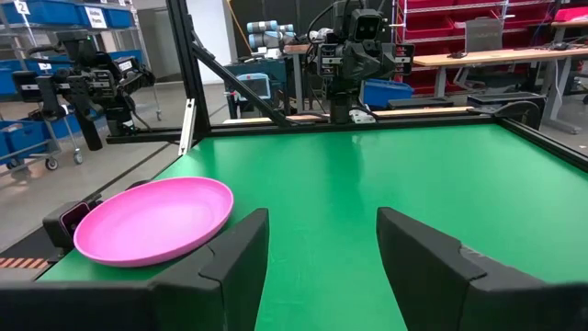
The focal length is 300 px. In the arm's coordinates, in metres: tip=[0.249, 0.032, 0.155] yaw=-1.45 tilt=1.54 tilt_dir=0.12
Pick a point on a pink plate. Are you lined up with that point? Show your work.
Pink plate: pixel (156, 221)
Going straight down, the gripper lands: below the picture
Offset right in the picture ≈ -0.222 m
Offset up in the picture ≈ 0.261 m
Picture right, in the arm's axes = (cos(yaw), sin(yaw)) = (cos(-1.45), sin(-1.45)) = (0.121, -0.993)
Picture up, in the arm's axes = (-sin(yaw), cos(yaw)) = (0.993, 0.121)
Move = offset right × picture right + offset up × picture up = -0.222 × (0.121, -0.993) + 0.261 × (0.993, 0.121) = (0.232, 0.252) m
New position = tip + move = (0.249, 0.032) + (0.232, 0.252) = (0.481, 0.284) m
Distance to move = √(0.232² + 0.252²) = 0.343 m
Lined up (within 0.02 m)? 0.343 ≥ 0.02, so no
